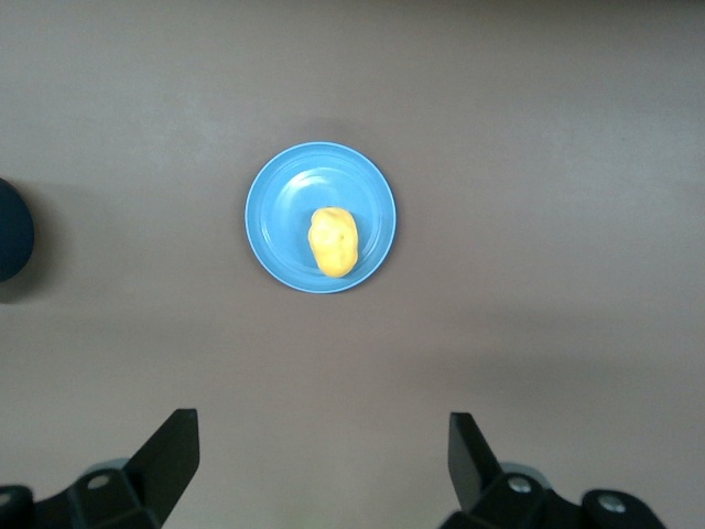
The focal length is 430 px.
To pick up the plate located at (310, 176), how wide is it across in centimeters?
20.1 cm

